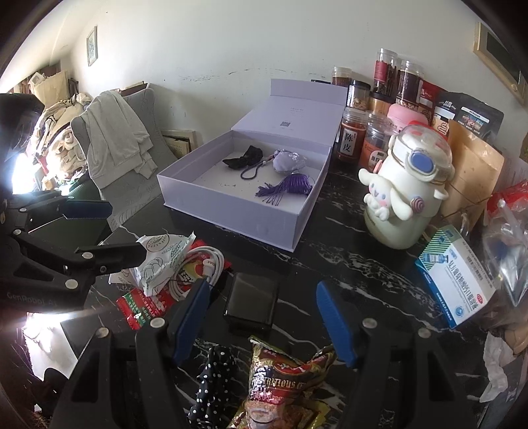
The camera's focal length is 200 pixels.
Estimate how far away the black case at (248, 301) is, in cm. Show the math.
Actual size ≈ 4.2 cm
Edge pixels: (227, 297), (274, 307)
Size in the image = √((274 - 227)² + (307 - 297)²) = 48 px
Depth = focal length × actual size / size in the image = 200 × 4.2 / 48 = 17.5 cm
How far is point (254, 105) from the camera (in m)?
0.650
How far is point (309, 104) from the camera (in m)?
0.462
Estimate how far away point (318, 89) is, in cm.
45.3
